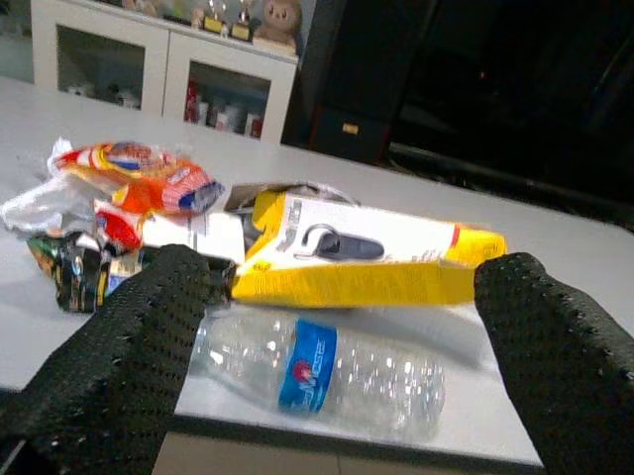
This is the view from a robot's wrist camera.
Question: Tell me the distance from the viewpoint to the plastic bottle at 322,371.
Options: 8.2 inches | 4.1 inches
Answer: 8.2 inches

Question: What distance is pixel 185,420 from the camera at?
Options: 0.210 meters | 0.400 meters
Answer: 0.210 meters

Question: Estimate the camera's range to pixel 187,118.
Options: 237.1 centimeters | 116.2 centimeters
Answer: 116.2 centimeters

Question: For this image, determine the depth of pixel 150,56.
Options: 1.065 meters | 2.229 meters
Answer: 1.065 meters

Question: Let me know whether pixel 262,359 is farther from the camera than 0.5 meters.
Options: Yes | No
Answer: No

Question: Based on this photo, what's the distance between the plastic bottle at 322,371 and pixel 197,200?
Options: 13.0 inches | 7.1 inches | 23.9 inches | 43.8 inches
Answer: 7.1 inches

